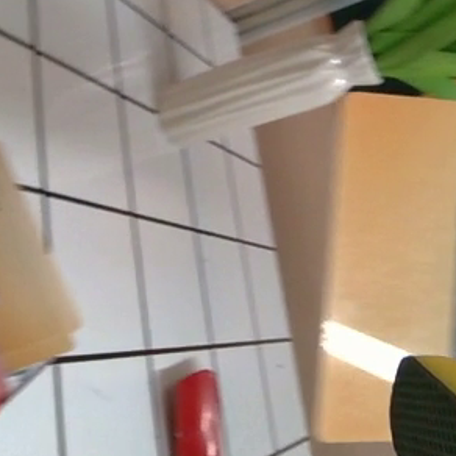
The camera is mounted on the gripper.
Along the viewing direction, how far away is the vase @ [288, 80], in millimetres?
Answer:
Around 487 millimetres.
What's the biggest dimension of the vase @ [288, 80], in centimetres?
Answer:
18.2 centimetres, roughly.
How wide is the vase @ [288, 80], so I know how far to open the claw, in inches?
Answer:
Looks like 2.2 inches.
